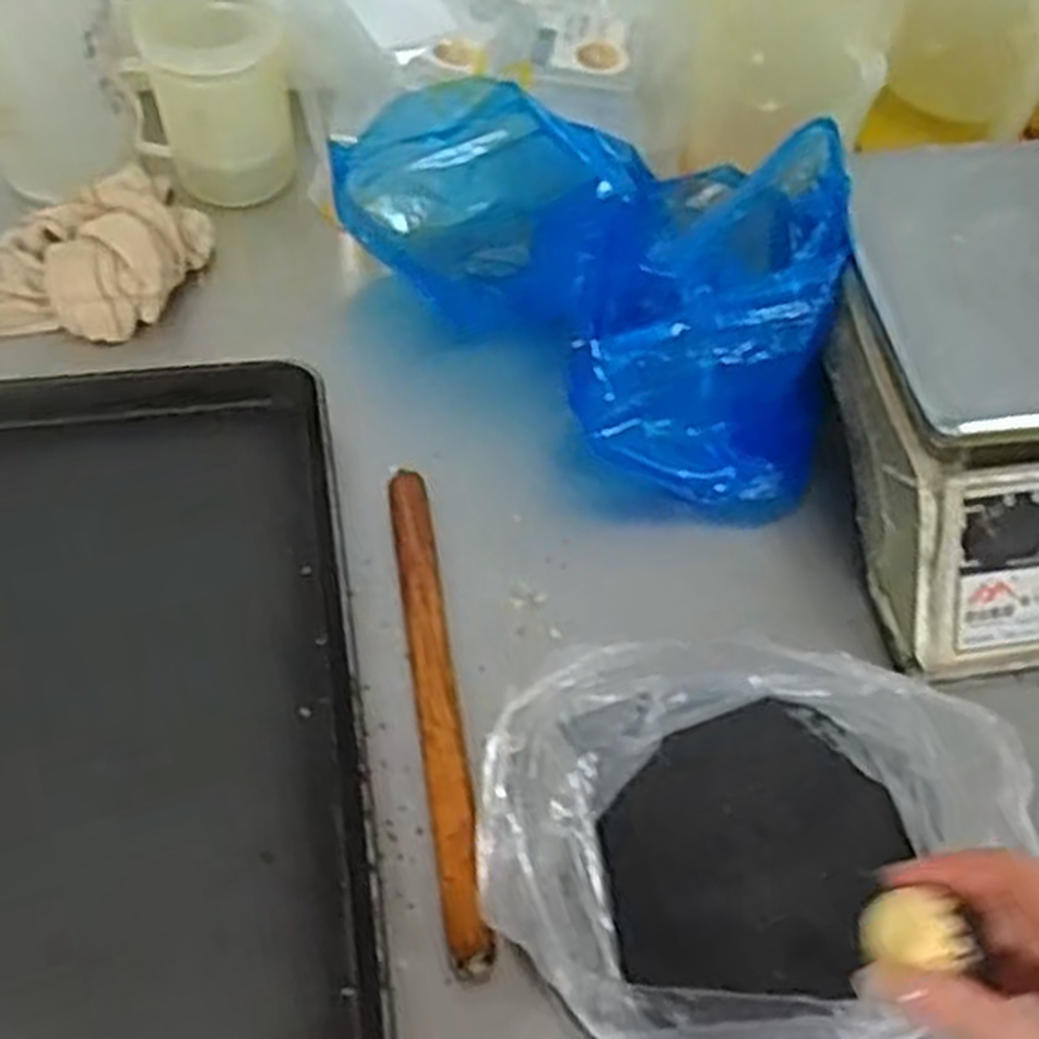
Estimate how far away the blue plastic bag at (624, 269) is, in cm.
72.2
